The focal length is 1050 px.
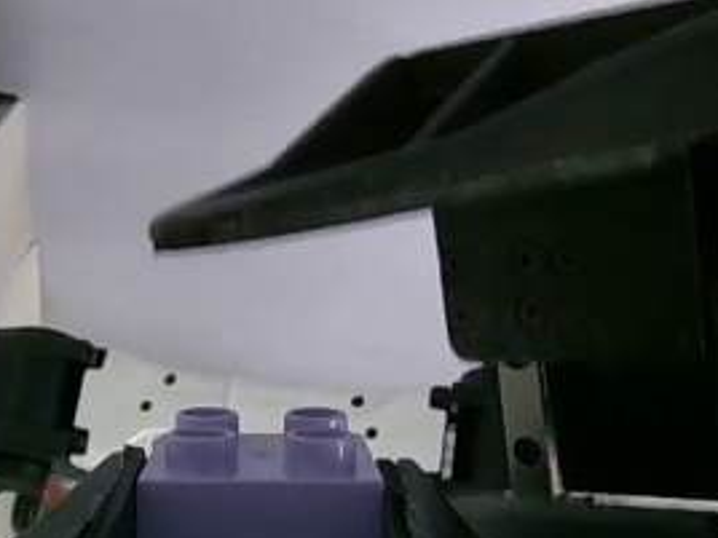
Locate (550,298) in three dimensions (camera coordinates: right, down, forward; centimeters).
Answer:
(3.5, 0.6, 19.4)

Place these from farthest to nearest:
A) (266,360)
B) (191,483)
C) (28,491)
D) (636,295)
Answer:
(266,360)
(28,491)
(636,295)
(191,483)

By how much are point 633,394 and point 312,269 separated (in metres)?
0.692

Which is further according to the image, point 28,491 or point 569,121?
point 28,491

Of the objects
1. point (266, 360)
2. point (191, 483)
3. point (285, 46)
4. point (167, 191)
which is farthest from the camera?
point (266, 360)

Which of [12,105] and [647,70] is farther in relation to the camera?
[12,105]

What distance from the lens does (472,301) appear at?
0.204 meters

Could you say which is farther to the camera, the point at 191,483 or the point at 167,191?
the point at 167,191

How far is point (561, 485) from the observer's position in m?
0.196

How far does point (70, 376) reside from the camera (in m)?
0.556

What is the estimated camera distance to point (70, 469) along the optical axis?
55.3cm

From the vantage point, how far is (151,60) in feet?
2.554

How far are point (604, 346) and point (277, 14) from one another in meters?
0.605

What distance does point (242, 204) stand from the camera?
134mm

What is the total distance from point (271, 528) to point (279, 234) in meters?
0.037

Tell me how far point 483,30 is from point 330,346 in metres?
0.310

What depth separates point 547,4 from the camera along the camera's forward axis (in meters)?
0.737

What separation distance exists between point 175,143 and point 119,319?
0.190 metres

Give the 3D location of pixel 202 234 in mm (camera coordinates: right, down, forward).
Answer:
(-20, -4, 133)

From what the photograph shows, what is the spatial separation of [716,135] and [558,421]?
71 mm

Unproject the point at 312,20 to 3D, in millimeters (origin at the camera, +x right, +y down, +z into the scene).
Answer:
(-34, -175, 754)

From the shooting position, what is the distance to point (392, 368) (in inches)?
36.64

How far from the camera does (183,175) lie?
832 mm
